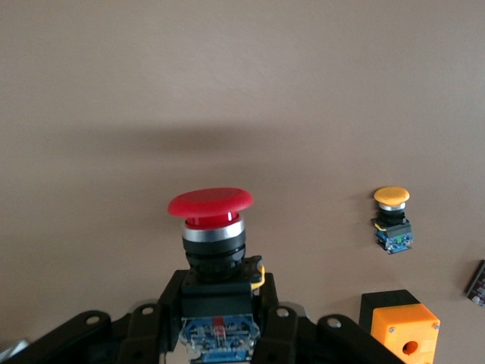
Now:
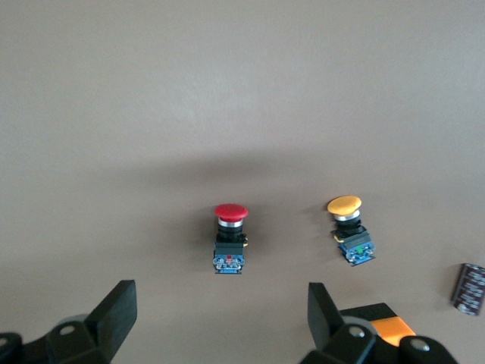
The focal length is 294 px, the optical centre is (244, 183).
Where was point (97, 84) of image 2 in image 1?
[160, 43]
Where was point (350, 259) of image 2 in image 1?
[388, 247]
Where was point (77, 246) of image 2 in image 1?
[120, 213]
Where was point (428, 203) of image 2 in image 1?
[464, 201]
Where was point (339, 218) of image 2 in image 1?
[385, 207]
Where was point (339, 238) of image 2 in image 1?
[381, 227]
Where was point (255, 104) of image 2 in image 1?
[321, 84]
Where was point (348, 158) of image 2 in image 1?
[400, 150]
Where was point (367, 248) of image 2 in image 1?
[405, 238]
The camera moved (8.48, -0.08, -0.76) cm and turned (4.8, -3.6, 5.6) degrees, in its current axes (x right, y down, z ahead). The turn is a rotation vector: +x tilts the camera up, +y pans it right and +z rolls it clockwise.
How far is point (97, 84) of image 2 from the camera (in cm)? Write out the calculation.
Same point in image 1: (160, 43)
Lens distortion: small
Corrected for the turn = (160, 43) rotated by (-4.8, 3.6, -5.6) degrees = (171, 82)
Shift in x = 171 - 97 = 74 px
Pixels from centre = 171 - 244 = -73 px
Depth = (focal length * move right - pixels from centre * move ahead) / shift = (294 * 8.48 - (-73) * (-0.76)) / 74 = (2493.12 - 55.48) / 74 = 2437.64 / 74 = 32.9 cm
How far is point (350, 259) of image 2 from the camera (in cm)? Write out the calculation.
Same point in image 1: (388, 247)
Lens distortion: small
Corrected for the turn = (388, 247) rotated by (-4.8, 3.6, -5.6) degrees = (422, 260)
Shift in x = 422 - 350 = 72 px
Pixels from centre = 422 - 244 = 178 px
Depth = (focal length * move right - pixels from centre * move ahead) / shift = (294 * 8.48 - 178 * (-0.76)) / 72 = (2493.12 - (-135.28)) / 72 = 2628.4 / 72 = 36.5 cm
